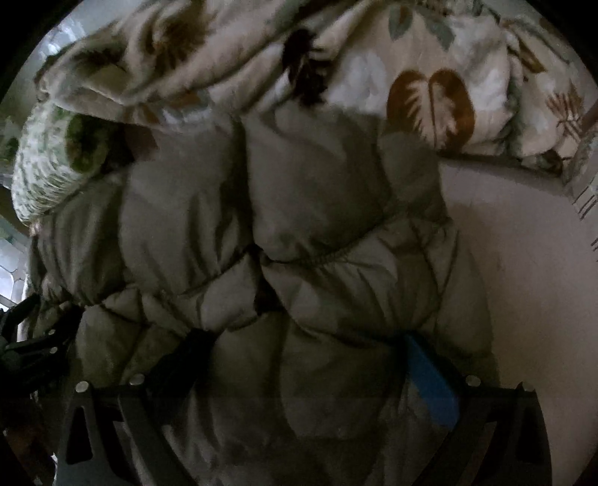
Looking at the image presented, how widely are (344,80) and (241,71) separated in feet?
0.370

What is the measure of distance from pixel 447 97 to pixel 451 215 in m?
0.141

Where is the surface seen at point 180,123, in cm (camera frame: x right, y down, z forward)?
(-14.6, -16.3, 20.8)

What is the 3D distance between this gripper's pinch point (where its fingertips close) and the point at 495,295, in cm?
19.7

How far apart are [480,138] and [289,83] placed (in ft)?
0.753

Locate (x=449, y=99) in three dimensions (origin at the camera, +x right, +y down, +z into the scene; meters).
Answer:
(0.164, -0.182, 0.170)

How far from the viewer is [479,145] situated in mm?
193

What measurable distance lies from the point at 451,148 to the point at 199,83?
1.009ft

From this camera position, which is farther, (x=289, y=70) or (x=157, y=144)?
(x=157, y=144)

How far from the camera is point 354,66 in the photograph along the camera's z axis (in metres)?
0.177

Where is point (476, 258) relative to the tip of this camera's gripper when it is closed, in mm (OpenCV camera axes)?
(180, -40, 62)

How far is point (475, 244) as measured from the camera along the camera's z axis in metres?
0.198

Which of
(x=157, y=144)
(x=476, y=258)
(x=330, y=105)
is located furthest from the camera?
(x=157, y=144)

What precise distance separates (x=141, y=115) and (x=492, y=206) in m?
0.449

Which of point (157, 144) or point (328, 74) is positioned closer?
point (328, 74)

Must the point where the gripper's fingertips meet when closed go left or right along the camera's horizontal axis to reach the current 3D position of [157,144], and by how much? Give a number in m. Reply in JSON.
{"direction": "left", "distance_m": 0.222}

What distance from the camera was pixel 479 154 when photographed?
209 mm

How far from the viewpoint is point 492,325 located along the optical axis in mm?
161

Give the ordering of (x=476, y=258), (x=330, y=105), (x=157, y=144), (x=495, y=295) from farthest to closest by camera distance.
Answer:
(x=157, y=144), (x=330, y=105), (x=476, y=258), (x=495, y=295)

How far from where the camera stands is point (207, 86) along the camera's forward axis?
7.25 inches

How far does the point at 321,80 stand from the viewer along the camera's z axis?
0.192 m

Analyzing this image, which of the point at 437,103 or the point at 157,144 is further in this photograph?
the point at 157,144

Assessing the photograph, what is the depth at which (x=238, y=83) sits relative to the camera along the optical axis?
0.184 m

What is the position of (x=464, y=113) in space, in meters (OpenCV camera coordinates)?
(0.182, -0.169, 0.172)

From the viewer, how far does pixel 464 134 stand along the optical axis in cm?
18.9
